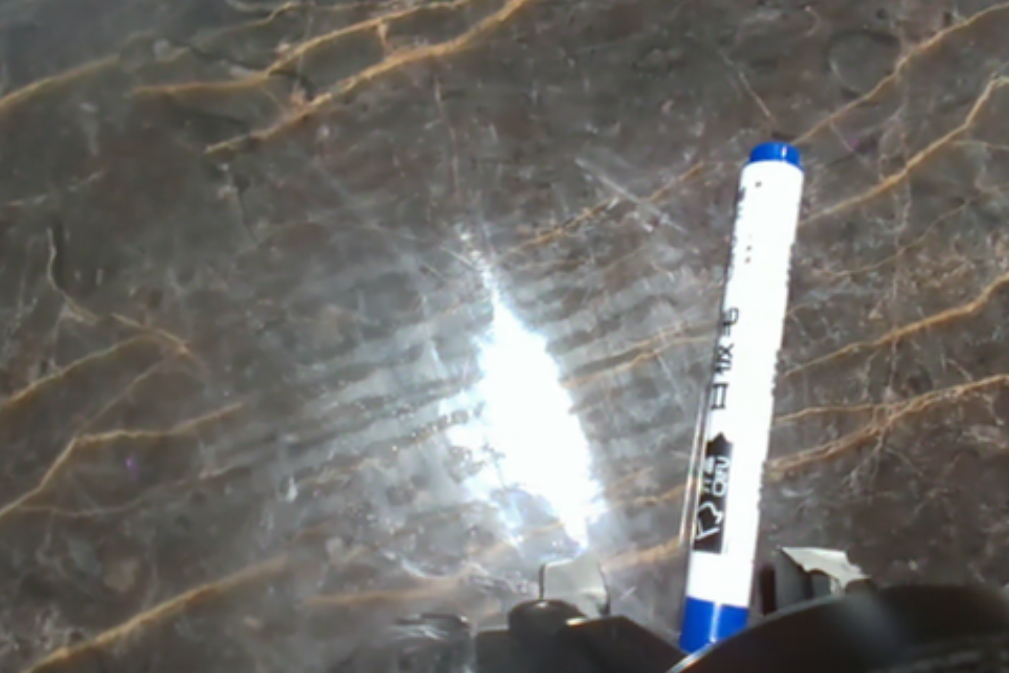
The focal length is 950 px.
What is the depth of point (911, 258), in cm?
24.2
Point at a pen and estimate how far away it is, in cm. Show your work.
Position in the image: (737, 416)
Edge pixels: (707, 393), (772, 401)
Apparent size = √((772 - 707)² + (401 - 393)²) = 65 px
Actual size ≈ 1.5 cm
Distance from the camera = focal length × actual size / apparent size = 950 × 1.5 / 65 = 21.9 cm
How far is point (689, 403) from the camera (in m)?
0.24
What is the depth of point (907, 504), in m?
0.23
